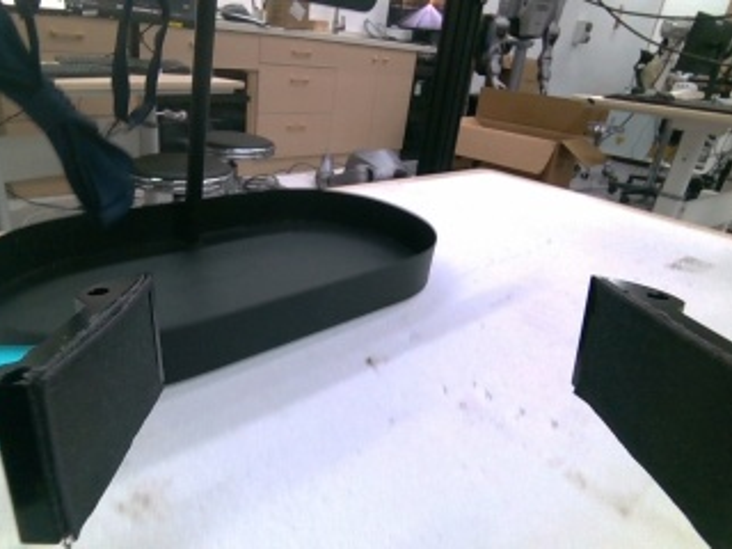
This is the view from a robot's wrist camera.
Query: The spot at pixel (632, 138) — depth?
Result: 4.03 m
Query: If you measured from the camera, would the spot at pixel (502, 69) or the spot at pixel (559, 120) be closer?
Result: The spot at pixel (559, 120)
Query: Depth estimate for the spot at pixel (351, 72), please.
Result: 3.23 m
Query: What's the camera's distance to the spot at pixel (529, 241)?
Result: 0.47 m
Query: What's the depth to the spot at pixel (202, 156)?
Result: 0.33 m
Query: What's the camera's distance to the spot at pixel (245, 101)?
Result: 2.80 m
Query: The spot at pixel (529, 241) to the spot at pixel (502, 69), how far?
Result: 3.50 m
Query: How far from the spot at pixel (632, 138) is the spot at pixel (245, 101)?
Result: 3.00 m
